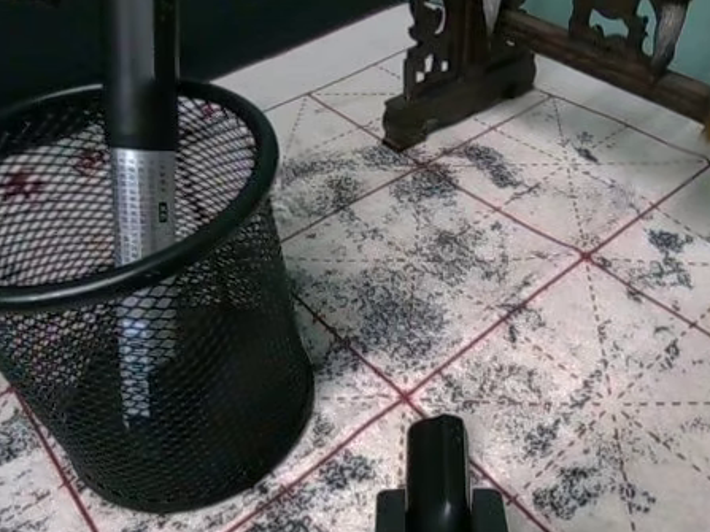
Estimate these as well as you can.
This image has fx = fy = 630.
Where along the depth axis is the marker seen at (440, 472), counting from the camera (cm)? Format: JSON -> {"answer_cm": 15.9}
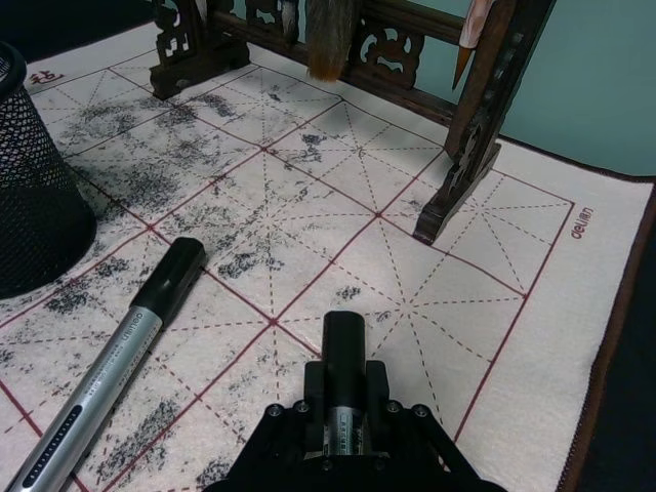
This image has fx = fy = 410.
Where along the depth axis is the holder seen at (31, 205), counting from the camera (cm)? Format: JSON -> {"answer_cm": 18.8}
